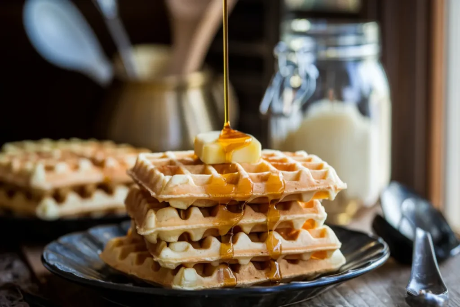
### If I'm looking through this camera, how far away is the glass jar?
803 millimetres

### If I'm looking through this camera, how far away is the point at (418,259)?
647 millimetres

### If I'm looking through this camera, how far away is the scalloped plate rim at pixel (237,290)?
555 millimetres

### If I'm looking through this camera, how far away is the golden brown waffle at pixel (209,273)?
589 millimetres

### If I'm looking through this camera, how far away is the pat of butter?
602 millimetres

